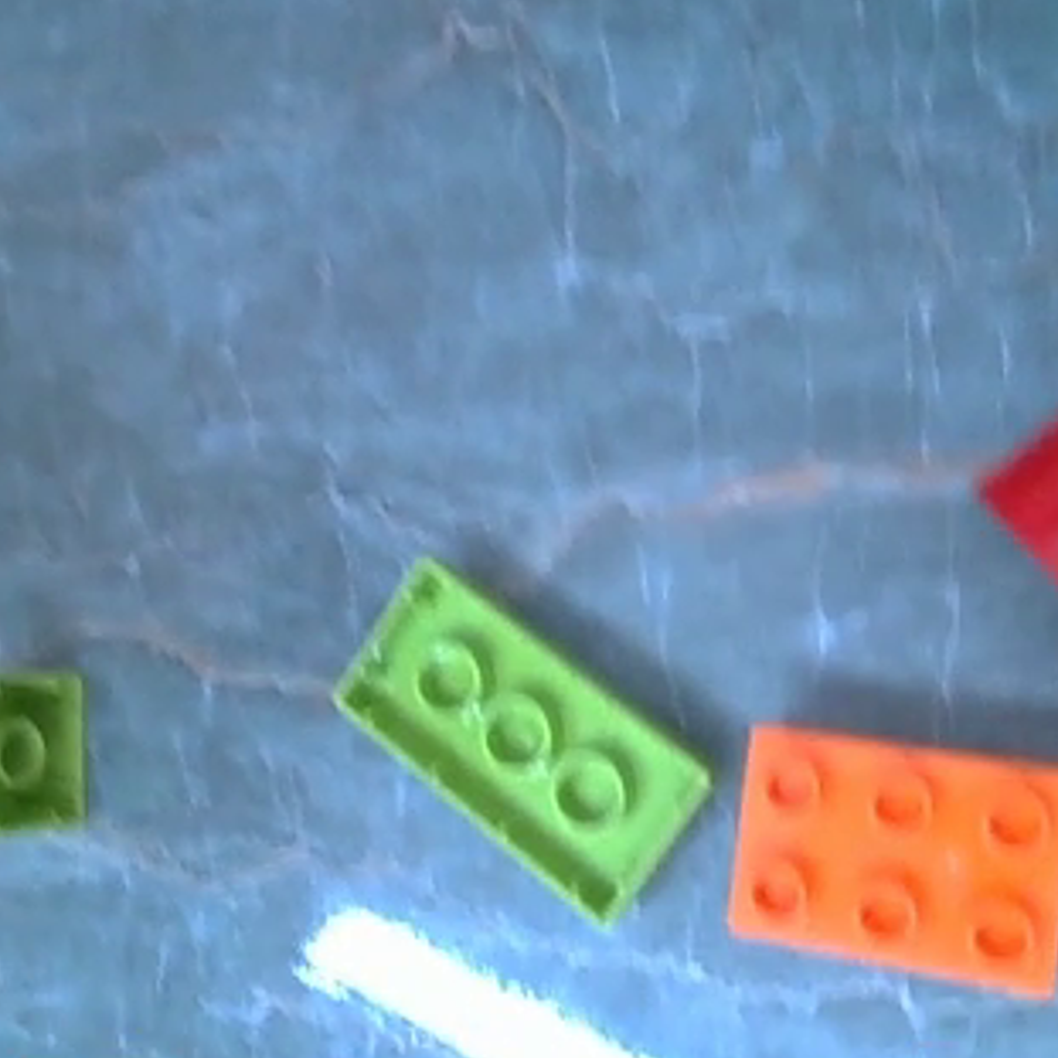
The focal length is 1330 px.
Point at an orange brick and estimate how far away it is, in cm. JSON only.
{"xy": [906, 855], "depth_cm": 19.4}
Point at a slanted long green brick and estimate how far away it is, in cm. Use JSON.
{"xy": [532, 736], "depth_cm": 22.9}
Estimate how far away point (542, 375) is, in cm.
24.0
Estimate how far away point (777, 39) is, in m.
0.225
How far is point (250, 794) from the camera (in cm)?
26.1
